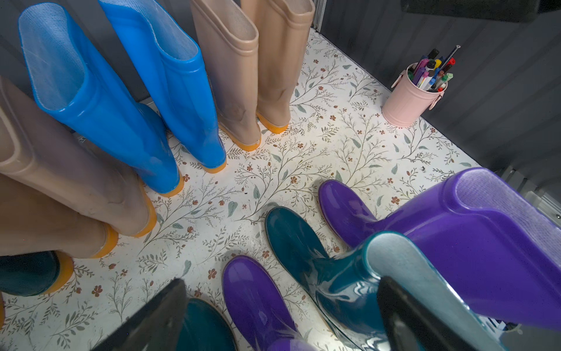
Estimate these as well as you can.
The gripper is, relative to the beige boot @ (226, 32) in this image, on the right.
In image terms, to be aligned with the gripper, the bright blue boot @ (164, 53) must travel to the right.
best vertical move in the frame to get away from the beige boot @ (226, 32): down
